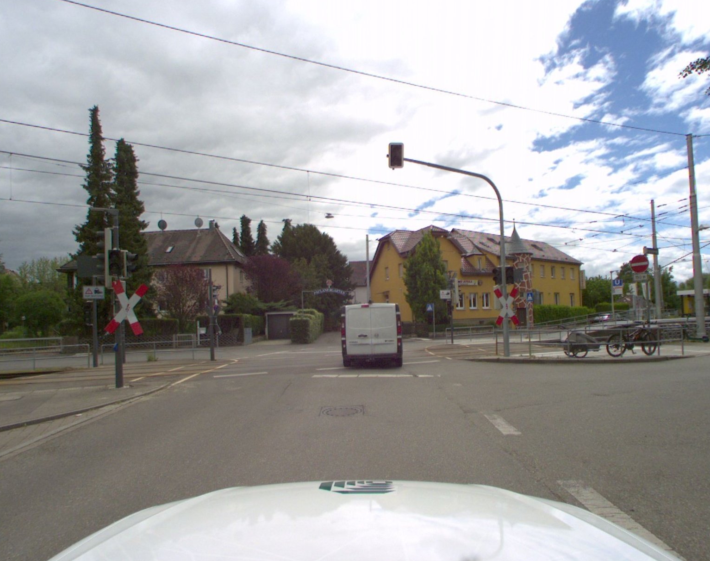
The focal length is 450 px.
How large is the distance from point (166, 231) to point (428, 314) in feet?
96.8

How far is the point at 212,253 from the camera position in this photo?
44.6 meters

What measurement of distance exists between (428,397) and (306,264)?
39974mm

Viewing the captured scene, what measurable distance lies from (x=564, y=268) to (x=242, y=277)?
40.1m

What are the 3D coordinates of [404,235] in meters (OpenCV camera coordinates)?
(5.05, -4.54, 46.79)

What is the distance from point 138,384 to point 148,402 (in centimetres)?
233

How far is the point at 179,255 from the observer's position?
44.8 m

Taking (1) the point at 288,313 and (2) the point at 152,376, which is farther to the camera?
(1) the point at 288,313

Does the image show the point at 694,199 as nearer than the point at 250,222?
Yes

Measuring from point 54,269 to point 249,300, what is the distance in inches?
1174

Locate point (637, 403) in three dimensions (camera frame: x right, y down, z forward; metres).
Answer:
(4.70, 2.02, 7.41)

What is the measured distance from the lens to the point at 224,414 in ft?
23.6

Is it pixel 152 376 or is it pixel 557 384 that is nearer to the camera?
pixel 557 384

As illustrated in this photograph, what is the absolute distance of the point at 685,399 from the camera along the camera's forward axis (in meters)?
7.70

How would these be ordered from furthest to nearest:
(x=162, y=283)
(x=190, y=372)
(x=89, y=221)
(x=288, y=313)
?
(x=288, y=313) → (x=162, y=283) → (x=89, y=221) → (x=190, y=372)

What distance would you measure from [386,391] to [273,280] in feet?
112

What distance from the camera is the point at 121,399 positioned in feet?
29.2

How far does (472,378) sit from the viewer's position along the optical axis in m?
10.6

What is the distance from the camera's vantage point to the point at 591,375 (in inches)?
423

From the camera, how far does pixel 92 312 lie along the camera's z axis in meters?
28.0

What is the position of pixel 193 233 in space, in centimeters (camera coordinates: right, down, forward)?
(-1739, -489, 4837)

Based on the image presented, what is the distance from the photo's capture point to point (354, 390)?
903 centimetres

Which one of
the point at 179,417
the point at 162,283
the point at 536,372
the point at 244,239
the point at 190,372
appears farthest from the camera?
the point at 244,239
